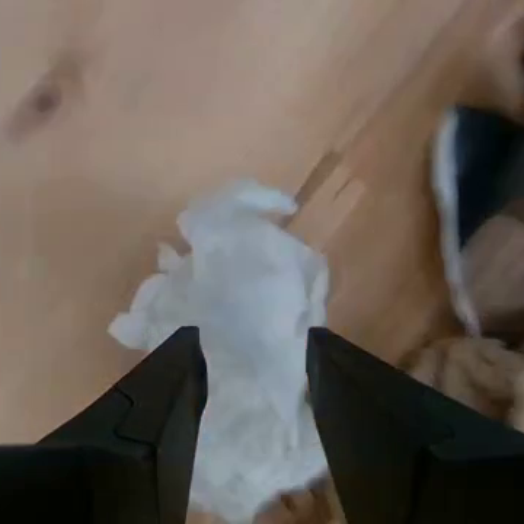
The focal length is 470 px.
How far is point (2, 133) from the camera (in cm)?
11.5
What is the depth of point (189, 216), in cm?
12.9
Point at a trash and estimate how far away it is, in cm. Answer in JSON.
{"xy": [242, 288], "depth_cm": 13.0}
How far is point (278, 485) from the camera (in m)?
0.136
